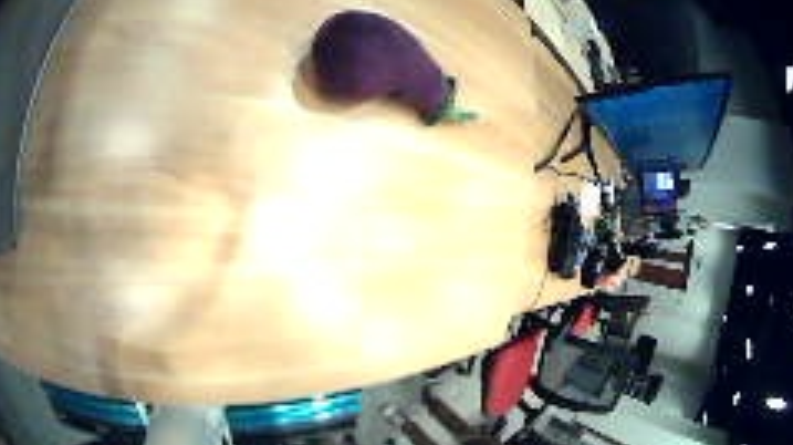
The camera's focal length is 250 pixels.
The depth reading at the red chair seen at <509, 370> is one hundred one centimetres.
